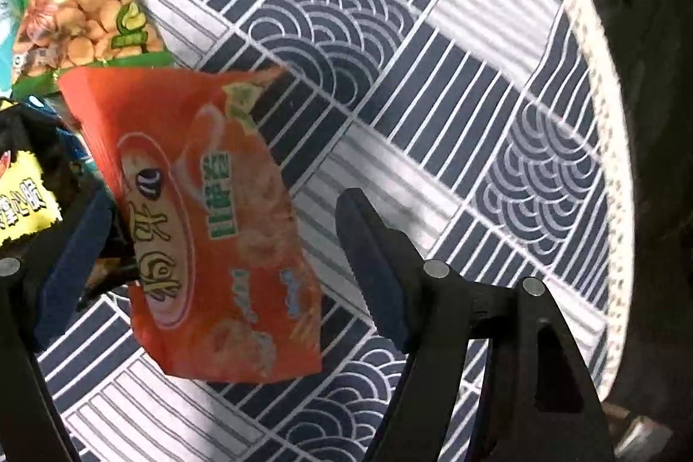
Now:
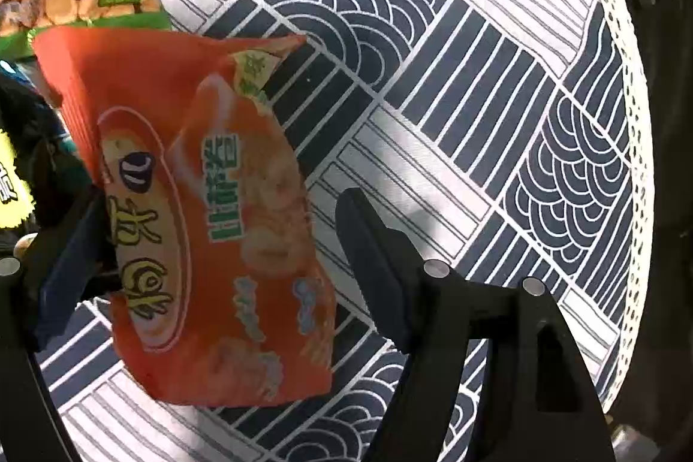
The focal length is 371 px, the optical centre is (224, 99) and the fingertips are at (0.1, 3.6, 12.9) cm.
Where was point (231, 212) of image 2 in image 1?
[226, 214]
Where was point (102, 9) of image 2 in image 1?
[114, 50]
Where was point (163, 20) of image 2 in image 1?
[166, 58]
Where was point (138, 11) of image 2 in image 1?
[144, 51]
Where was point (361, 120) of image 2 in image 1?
[337, 135]
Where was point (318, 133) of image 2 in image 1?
[300, 149]
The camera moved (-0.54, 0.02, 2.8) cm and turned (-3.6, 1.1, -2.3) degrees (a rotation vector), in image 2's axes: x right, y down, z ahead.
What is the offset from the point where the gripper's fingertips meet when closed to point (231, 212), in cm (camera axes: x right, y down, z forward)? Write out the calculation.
In image 1: (226, 214)
Lens distortion: small
Corrected for the turn = (226, 214) rotated by (3.6, -1.1, 2.3) degrees = (215, 189)
Parallax in y = 189 - 212 = -23 px
Pixels from centre = 189 - 99 = 90 px
Depth = (focal length · move down - pixels from centre · move ahead) / parallax = (371 · 0.02 - 90 · 2.8) / (-23) = (7.42 - 252) / (-23) = -244.58 / (-23) = 10.6 cm
Right of the camera = (x - centre x) · depth / focal length = (231 - 224) · 10.6 / 371 = 0.2 cm
Down from the camera = (y - centre y) · depth / focal length = (212 - 99) · 10.6 / 371 = 3.2 cm
From the fingertips = (right, down, depth) - fingertips = (0.2, 3.2, 10.6) - (0.1, 3.6, 12.9) = (0.1, -0.4, -2.3) cm
Is that point where the fingertips would close? yes
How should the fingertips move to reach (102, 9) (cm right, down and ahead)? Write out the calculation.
In image 1: (114, 50)
Lens distortion: too large to triangulate
Depth ≈ 13.5 cm
Right of the camera ≈ -4.7 cm
Down from the camera ≈ -3.5 cm
From the fingertips = (right, down, depth) - fingertips = (-4.7, -3.5, 13.5) - (0.1, 3.6, 12.9) = (-4.8, -7.1, 0.6) cm
Is that point where the fingertips would close? no
